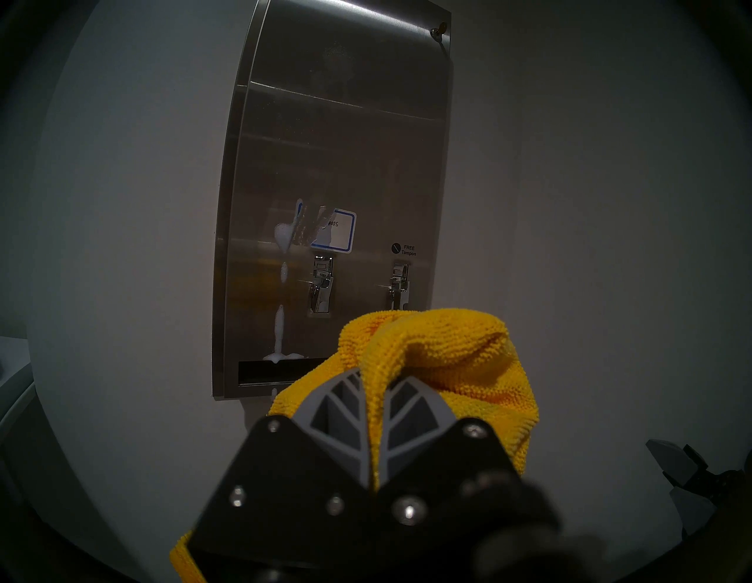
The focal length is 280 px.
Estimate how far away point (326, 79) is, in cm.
36.2
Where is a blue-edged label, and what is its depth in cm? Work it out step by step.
Location: (337, 231)
Edges: (330, 250), (337, 209)
Apparent span = sqrt((337 - 330)^2 + (250 - 209)^2) = 42 px
True span ≈ 5.9 cm
Depth = focal length * true span / apparent span = 280 * 5.9 / 42 = 39.3 cm
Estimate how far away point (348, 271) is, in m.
0.416
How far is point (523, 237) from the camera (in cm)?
61.8
